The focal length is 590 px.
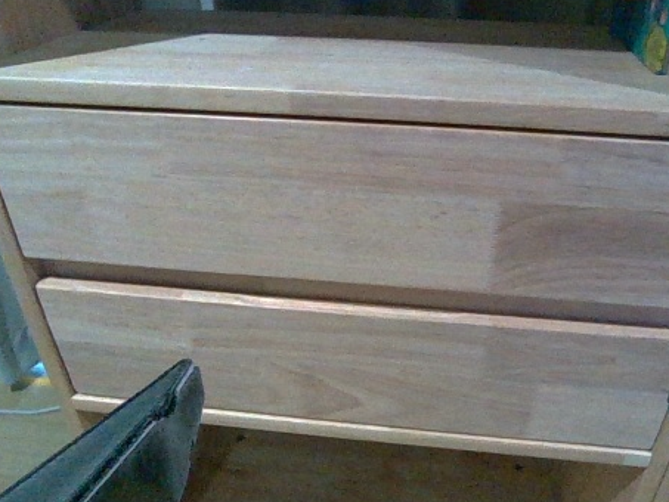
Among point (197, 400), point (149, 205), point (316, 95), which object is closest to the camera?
point (197, 400)

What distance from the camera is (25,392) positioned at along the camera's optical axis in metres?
1.25

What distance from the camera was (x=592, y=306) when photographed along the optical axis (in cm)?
43.5

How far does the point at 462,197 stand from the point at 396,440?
25.8 centimetres

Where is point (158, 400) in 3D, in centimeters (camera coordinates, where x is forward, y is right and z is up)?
(8.8, -2.6, -2.2)

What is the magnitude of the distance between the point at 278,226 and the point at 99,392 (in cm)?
27.5

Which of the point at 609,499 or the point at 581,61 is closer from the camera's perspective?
the point at 581,61

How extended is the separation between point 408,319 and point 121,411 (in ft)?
1.27

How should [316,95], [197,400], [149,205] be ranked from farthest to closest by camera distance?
1. [149,205]
2. [316,95]
3. [197,400]

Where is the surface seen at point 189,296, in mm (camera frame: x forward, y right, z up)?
(496, -118, -37)

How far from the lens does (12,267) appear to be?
0.52 metres

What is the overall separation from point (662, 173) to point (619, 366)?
16.7 centimetres

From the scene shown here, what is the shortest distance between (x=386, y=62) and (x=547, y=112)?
144mm

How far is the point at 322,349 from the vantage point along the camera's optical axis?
0.50 meters

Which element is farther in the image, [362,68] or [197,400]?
[362,68]

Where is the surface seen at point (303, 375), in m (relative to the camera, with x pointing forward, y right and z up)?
(0.516, -0.026, -0.109)

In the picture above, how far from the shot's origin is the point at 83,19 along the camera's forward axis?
57.4cm

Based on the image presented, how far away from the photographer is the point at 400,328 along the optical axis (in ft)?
1.54

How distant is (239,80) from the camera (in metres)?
0.41

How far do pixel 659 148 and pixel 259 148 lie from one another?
0.857 ft

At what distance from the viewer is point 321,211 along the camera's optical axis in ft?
1.40

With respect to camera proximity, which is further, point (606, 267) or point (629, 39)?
point (629, 39)

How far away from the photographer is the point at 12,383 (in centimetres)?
126.3
